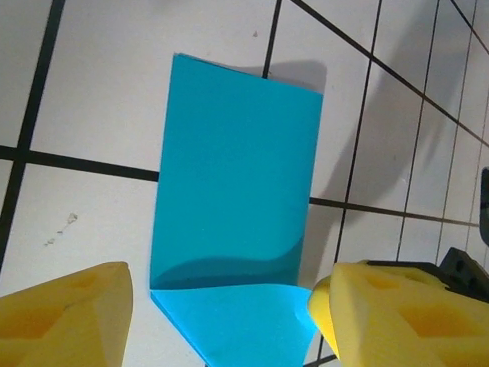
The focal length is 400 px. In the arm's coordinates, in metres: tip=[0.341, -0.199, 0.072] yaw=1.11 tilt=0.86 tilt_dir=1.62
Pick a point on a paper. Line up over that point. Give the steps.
Paper: pixel (241, 130)
Spot straight below the gripper: (100, 224)
Offset right in the picture ≈ 0.070 m
Offset up in the picture ≈ 0.030 m
Picture right, in the arm's axes = (cos(yaw), sin(yaw)) = (cos(1.11), sin(1.11)) = (0.445, 0.896)
Picture up, in the arm's axes = (-sin(yaw), cos(yaw)) = (-0.896, 0.445)
Move = offset right × picture right + offset up × picture up = 0.070 × (0.445, 0.896) + 0.030 × (-0.896, 0.445) = (0.004, 0.076) m
New position = tip + move = (0.341, -0.199) + (0.004, 0.076) = (0.345, -0.123) m
Distance to move = √(0.004² + 0.076²) = 0.076 m
Lined up before the move (within 0.02 m)? 0.076 ≥ 0.02, so no
